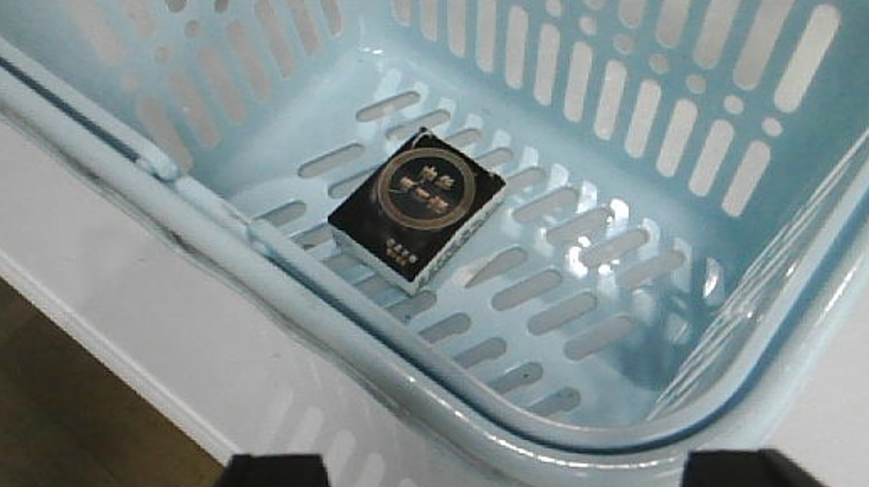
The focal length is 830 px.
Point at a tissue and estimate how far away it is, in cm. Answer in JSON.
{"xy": [417, 207], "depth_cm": 41.1}
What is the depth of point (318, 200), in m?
0.438
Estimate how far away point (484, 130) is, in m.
0.460
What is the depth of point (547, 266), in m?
0.420
